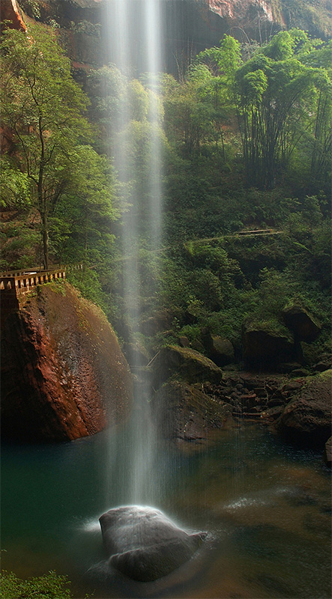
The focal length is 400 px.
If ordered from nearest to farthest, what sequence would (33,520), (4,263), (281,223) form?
1. (33,520)
2. (4,263)
3. (281,223)

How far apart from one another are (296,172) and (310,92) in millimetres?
4591

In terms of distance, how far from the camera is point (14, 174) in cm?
1119

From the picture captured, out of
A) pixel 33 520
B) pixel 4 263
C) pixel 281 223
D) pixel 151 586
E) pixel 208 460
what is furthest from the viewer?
pixel 281 223

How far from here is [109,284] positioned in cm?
1756

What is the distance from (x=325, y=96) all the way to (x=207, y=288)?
566 inches

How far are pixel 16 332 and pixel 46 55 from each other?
8832mm

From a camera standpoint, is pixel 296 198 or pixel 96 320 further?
pixel 296 198

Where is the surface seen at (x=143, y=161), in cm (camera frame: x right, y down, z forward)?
(-132, -811, 2361)

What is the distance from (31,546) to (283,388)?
27.6 ft

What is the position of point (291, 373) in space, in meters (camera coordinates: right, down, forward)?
(4.27, 2.52, 13.74)

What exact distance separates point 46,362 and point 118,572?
18.5ft

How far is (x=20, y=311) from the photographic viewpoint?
1030 centimetres

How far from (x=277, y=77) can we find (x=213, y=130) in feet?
17.7

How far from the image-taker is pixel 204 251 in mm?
20156

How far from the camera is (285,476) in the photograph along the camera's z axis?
8.58 m

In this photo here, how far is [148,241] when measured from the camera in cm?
2108

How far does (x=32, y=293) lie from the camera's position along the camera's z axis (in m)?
10.8

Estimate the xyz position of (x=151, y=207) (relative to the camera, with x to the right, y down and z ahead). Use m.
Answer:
(-0.87, -5.31, 23.27)

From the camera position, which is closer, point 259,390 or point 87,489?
point 87,489

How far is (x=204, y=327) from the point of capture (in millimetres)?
16453

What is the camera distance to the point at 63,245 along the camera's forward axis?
16.0 metres
